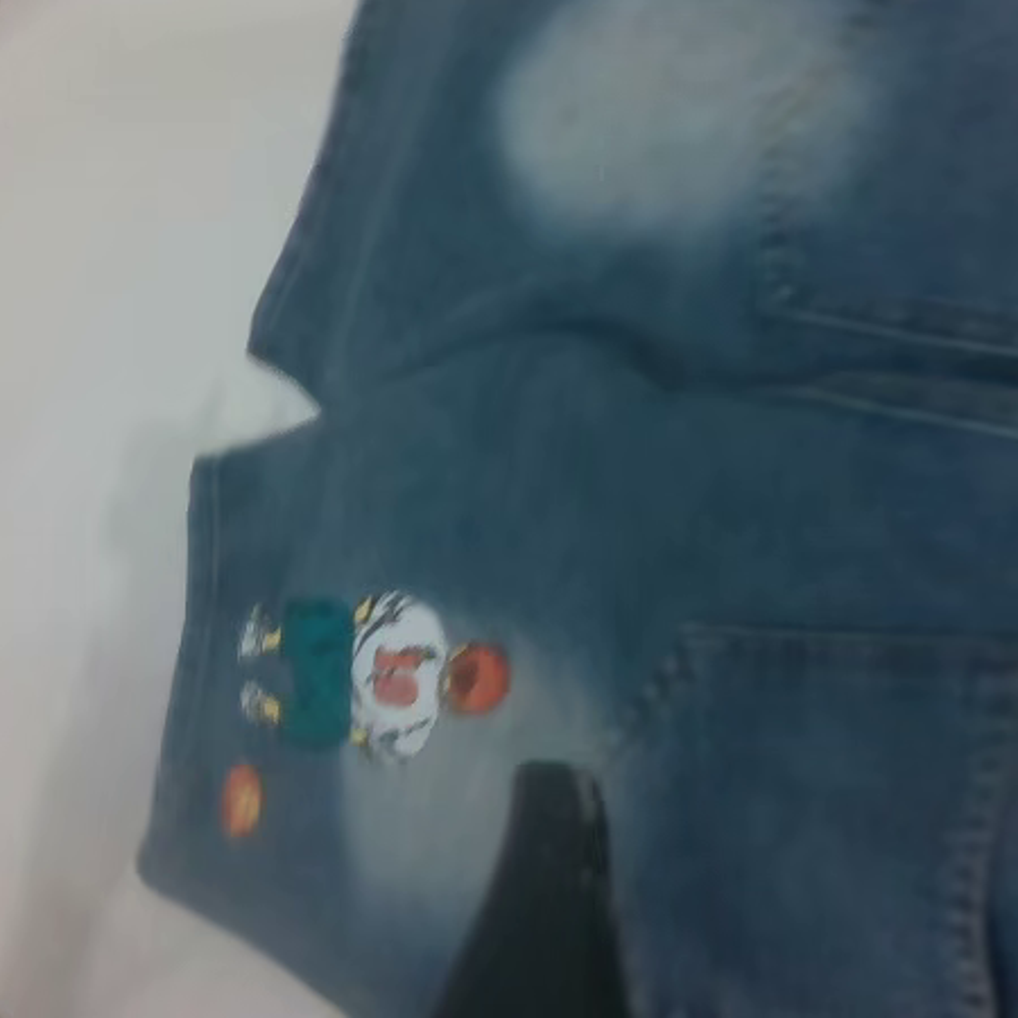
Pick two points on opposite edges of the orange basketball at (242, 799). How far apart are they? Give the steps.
Real span: about 2.8 cm
Endpoints: (242, 765), (242, 835)
Apparent span = 835 - 765 = 70 px
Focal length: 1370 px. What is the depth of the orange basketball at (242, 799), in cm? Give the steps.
Depth = focal length * real span / apparent span = 1370 * 2.8 / 70 = 54.8 cm
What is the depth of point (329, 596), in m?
0.539
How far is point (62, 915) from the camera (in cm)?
65.1
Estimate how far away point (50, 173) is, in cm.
80.1
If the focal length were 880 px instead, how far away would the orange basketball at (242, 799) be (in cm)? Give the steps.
Depth = focal length * real span / apparent span = 880 * 2.8 / 70 = 35.2 cm
